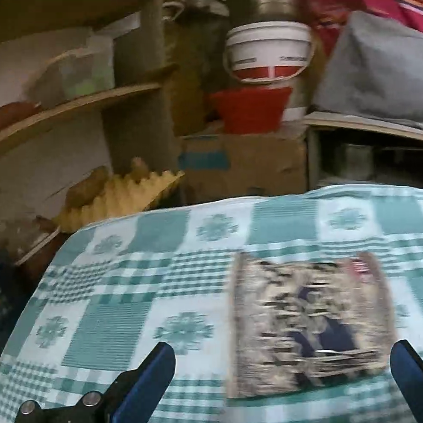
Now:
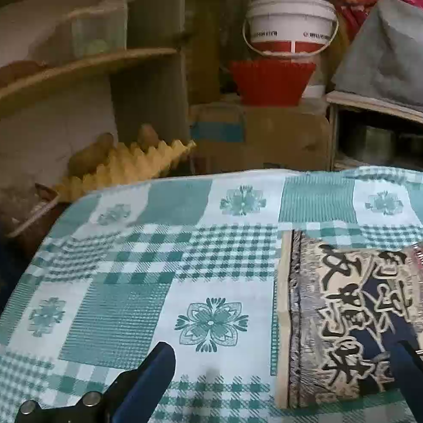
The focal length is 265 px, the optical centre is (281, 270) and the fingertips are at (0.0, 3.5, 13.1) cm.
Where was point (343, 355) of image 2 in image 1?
[278, 353]
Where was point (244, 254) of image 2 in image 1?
[214, 275]
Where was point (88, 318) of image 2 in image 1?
[85, 332]
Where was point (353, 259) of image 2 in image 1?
[287, 272]
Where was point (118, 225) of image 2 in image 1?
[111, 254]
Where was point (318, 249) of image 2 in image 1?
[256, 266]
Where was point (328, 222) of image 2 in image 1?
[290, 242]
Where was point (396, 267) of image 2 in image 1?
[330, 276]
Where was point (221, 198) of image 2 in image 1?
[198, 226]
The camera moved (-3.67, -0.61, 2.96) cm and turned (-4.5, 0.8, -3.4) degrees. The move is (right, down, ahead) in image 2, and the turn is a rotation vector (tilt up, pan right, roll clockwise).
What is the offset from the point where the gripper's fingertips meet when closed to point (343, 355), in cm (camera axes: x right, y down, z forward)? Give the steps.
Match in image 1: (278, 353)
Lens distortion: small
With the camera's turn undone = (278, 353) rotated by (4.5, -0.8, 3.4) degrees = (270, 330)
Parallax in x = 270 - 343 = -73 px
Pixels from centre = 270 - 281 = -11 px
Depth = (focal length · move right - pixels from centre · move ahead) / parallax = (265 · (-3.67) - (-11) · 2.96) / (-73) = (-972.55 - (-32.56)) / (-73) = -939.99 / (-73) = 12.9 cm
Right of the camera ≈ 3.2 cm
Down from the camera ≈ 4.4 cm
Offset = (right, down, depth) - fingertips = (3.2, 4.4, 12.9) - (0.0, 3.5, 13.1) = (3.2, 0.9, -0.2) cm
Between the fingers? maybe
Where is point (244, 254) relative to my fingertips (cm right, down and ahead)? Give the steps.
Match in image 1: (214, 275)
Lens distortion: small
With the camera's turn undone = (214, 275) rotated by (4.5, -0.8, 3.4) degrees = (210, 250)
Parallax in x = 210 - 244 = -34 px
Pixels from centre = 210 - 281 = -71 px
Depth = (focal length · move right - pixels from centre · move ahead) / parallax = (265 · (-3.67) - (-71) · 2.96) / (-34) = (-972.55 - (-210.16)) / (-34) = -762.39 / (-34) = 22.4 cm
Right of the camera = (x - centre x) · depth / focal length = (244 - 281) · 22.4 / 265 = -3.1 cm
Down from the camera = (y - centre y) · depth / focal length = (254 - 270) · 22.4 / 265 = -1.4 cm
Offset = (right, down, depth) - fingertips = (-3.1, -1.4, 22.4) - (0.0, 3.5, 13.1) = (-3.1, -4.9, 9.3) cm
Between the fingers? no
